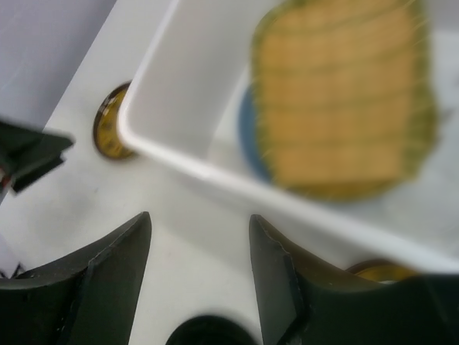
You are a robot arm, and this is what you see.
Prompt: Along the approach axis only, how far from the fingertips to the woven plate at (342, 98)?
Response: About 0.190 m.

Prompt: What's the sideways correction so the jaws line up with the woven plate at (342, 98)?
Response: 0.142 m to the right.

